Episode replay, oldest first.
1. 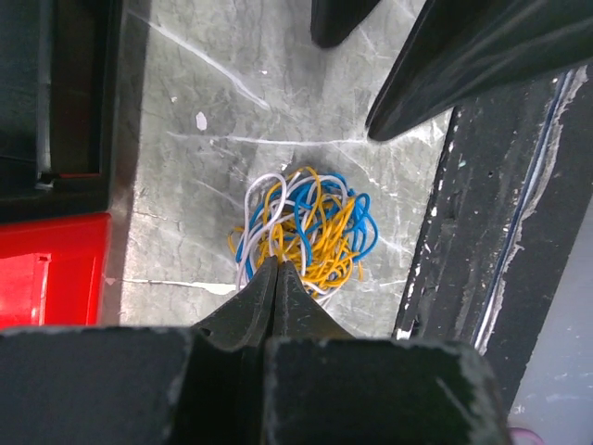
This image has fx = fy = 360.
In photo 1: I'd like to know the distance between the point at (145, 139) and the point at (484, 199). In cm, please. 19.5 centimetres
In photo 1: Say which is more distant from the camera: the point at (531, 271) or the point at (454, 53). the point at (531, 271)
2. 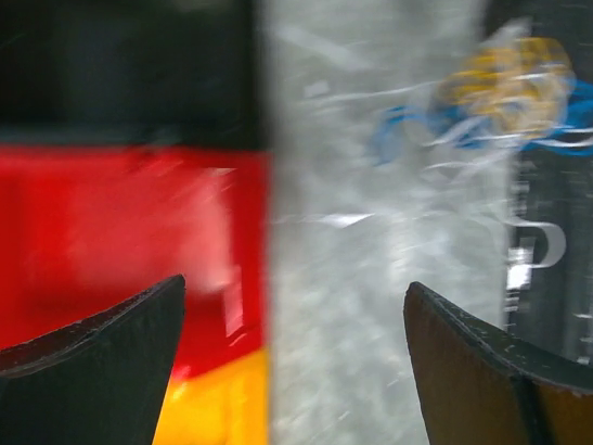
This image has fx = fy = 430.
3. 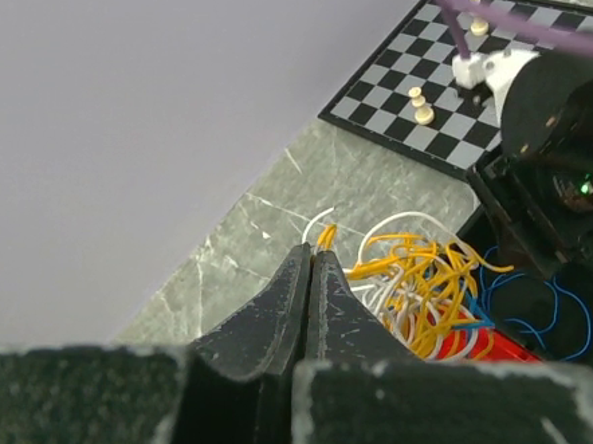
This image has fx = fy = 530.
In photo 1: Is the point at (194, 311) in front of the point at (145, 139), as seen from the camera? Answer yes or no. no
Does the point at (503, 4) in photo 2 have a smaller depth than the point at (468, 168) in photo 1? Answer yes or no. no
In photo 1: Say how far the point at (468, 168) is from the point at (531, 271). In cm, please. 9.3 centimetres
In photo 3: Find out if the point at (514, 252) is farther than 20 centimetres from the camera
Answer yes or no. yes
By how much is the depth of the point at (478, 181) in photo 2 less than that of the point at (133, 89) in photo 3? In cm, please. 34.6 centimetres
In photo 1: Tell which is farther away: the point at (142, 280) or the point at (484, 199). the point at (484, 199)
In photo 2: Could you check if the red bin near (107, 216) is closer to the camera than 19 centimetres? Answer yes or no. no
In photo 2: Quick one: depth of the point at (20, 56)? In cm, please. 27.5 centimetres
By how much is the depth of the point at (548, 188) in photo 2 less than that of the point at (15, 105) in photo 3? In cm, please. 28.0 centimetres
